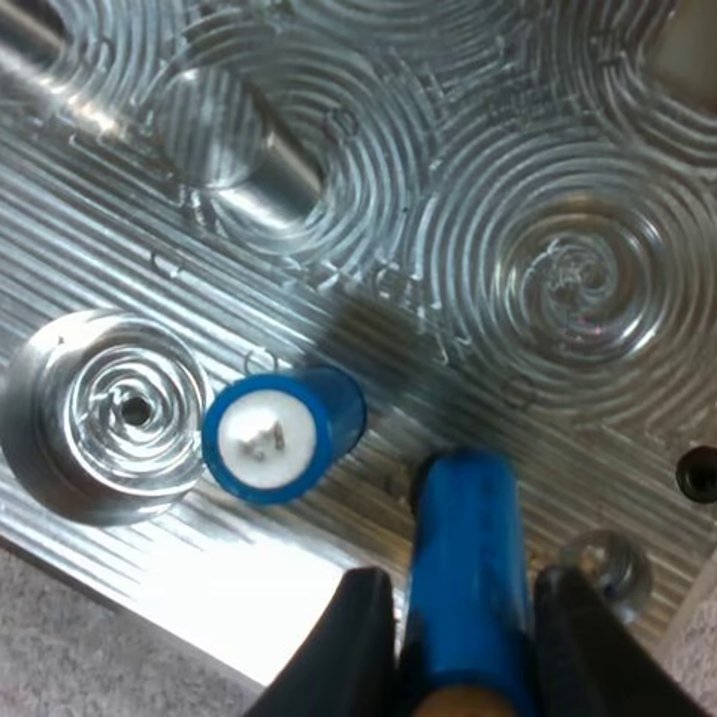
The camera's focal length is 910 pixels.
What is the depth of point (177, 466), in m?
0.173
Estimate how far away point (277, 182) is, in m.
0.140
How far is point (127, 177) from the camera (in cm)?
17.0
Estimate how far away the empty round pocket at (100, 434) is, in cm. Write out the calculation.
True size ≈ 4.1 cm
Opposite edges: (100, 311), (100, 526)
Size in the image = 526 - 311 = 215 px
Distance = focal length · true size / size in the image = 910 · 4.1 / 215 = 17.4 cm
